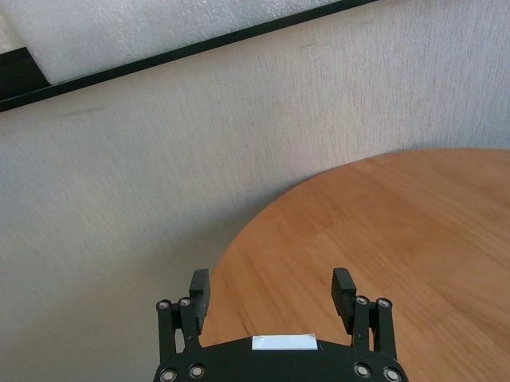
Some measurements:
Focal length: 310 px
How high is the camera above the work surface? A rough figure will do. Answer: Around 318mm
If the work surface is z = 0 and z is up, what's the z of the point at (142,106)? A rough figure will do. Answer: Around 193mm
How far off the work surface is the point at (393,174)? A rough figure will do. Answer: Around 0mm
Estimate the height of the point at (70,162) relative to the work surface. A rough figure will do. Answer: Around 145mm
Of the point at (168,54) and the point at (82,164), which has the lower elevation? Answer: The point at (82,164)
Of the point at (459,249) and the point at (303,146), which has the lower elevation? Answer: The point at (459,249)
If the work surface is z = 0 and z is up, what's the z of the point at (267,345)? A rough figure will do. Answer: Around 214mm
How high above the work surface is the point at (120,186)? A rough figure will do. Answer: Around 82mm
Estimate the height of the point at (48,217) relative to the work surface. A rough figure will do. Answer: Around 64mm
